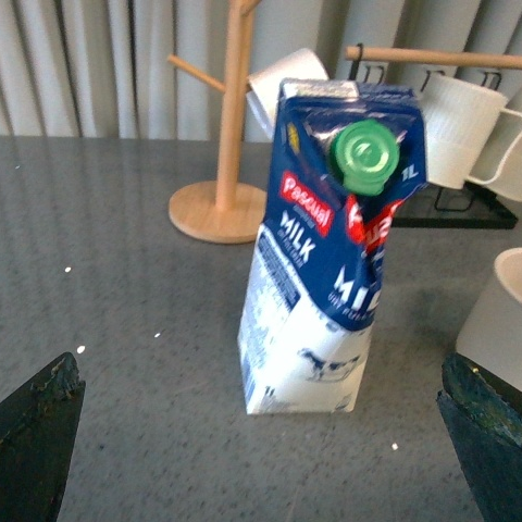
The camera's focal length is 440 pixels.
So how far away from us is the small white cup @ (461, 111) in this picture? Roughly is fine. 42cm
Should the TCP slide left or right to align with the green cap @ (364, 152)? Right
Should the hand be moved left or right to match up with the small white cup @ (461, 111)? Right
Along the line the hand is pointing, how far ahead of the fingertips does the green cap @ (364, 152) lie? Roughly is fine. 12cm
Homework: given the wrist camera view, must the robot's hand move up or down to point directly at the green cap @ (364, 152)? Up
